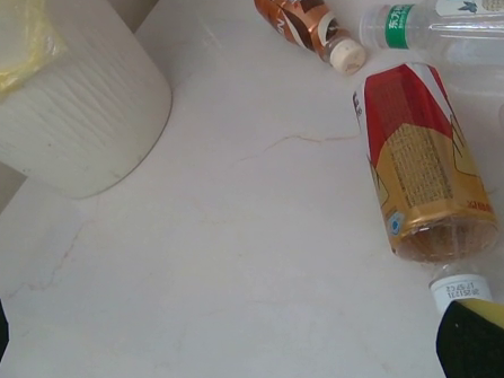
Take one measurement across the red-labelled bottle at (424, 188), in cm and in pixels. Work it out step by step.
Real size ≈ 6.3 cm
Edges: (380, 204), (477, 170)
Apparent size = sqrt((477 - 380)^2 + (204 - 170)^2) = 103 px
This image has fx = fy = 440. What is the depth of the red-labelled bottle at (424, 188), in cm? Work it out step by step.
Distance from the camera = focal length * real size / apparent size = 440 * 6.3 / 103 = 26.9 cm
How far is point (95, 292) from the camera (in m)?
0.47
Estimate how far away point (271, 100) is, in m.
0.49
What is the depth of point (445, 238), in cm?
26.7
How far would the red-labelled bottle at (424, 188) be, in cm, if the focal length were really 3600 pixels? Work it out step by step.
Distance from the camera = focal length * real size / apparent size = 3600 * 6.3 / 103 = 220.2 cm
